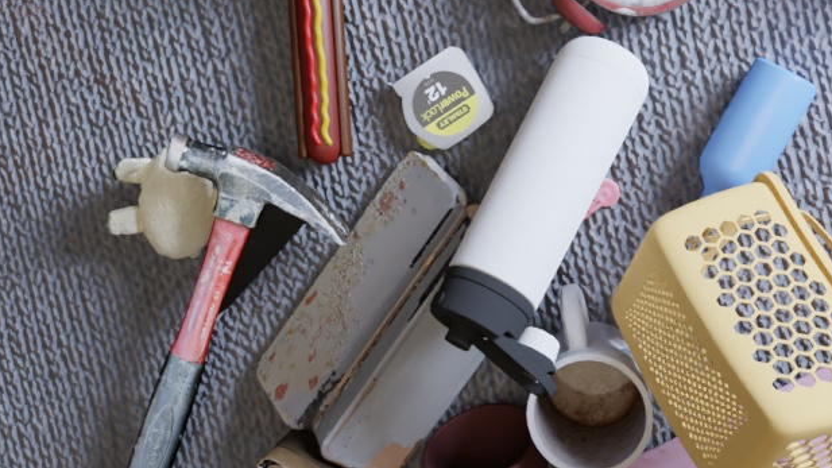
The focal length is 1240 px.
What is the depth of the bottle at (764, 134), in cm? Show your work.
Opposite edges: (779, 65), (707, 195)
Real size across the line of sight ≈ 10.4 cm
Size in pixels = √((779 - 707)² + (195 - 65)²) = 149 px
Distance from the camera = focal length × real size / size in pixels = 1240 × 10.4 / 149 = 86.6 cm
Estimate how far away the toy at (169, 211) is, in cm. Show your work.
Opposite edges: (107, 219), (213, 219)
Real size across the line of sight ≈ 7.9 cm
Size in pixels = 213 - 107 = 106 px
Distance from the camera = focal length × real size / size in pixels = 1240 × 7.9 / 106 = 92.4 cm
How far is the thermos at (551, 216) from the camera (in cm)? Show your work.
Opposite edges: (599, 38), (494, 364)
Real size across the line of sight ≈ 23.1 cm
Size in pixels = √((599 - 494)² + (364 - 38)²) = 342 px
Distance from the camera = focal length × real size / size in pixels = 1240 × 23.1 / 342 = 83.8 cm
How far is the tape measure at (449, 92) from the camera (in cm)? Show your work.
Opposite edges: (407, 125), (480, 76)
Real size across the line of sight ≈ 6.5 cm
Size in pixels = √((480 - 407)² + (125 - 76)²) = 88 px
Distance from the camera = focal length × real size / size in pixels = 1240 × 6.5 / 88 = 91.6 cm
